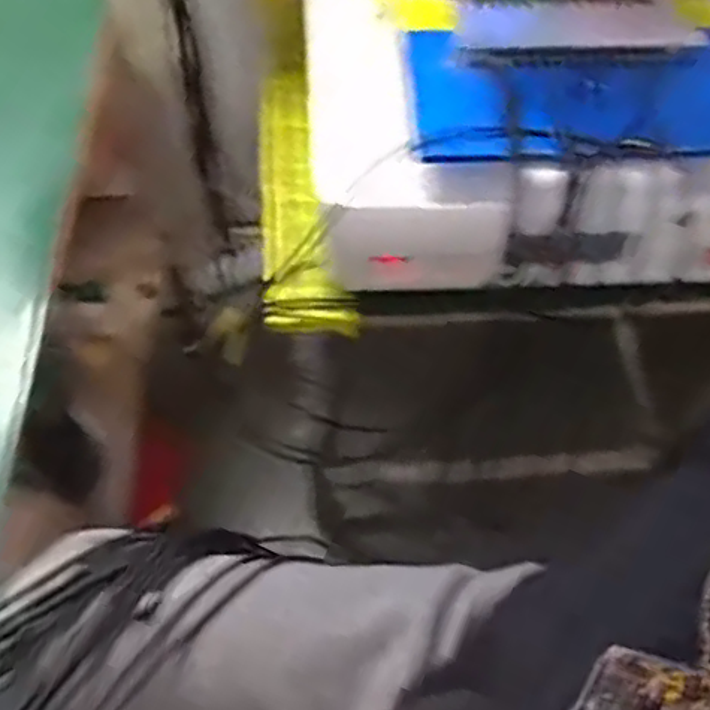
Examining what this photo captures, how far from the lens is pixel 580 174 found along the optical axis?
2.274ft

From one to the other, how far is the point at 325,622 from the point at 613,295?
0.46 metres

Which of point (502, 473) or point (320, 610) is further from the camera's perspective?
point (502, 473)

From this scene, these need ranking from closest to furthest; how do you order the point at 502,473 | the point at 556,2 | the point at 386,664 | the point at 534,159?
1. the point at 386,664
2. the point at 534,159
3. the point at 556,2
4. the point at 502,473

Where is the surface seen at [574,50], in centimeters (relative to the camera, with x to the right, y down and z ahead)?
(19.4, -26.9, 73.6)

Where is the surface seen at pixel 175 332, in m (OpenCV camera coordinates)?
(-0.301, -0.038, 1.415)

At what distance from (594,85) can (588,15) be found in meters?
0.08

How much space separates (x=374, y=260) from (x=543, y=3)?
0.915 feet

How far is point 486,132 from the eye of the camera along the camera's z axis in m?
0.69

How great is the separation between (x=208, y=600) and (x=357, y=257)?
1.213 ft

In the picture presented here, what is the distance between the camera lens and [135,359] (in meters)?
1.12

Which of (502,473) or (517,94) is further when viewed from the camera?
(502,473)

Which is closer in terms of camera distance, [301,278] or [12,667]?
[12,667]

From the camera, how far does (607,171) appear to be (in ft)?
2.27

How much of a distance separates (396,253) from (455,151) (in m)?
0.11

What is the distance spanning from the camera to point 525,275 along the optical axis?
78.4cm

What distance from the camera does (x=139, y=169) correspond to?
4.040ft

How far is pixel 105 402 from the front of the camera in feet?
3.50

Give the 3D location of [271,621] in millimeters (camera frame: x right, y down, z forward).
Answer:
(-51, 163, 513)

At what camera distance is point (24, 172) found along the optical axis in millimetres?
743

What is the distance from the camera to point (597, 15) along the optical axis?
749 millimetres

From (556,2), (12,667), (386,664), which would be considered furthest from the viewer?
(556,2)

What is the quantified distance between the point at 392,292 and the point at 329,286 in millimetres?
61
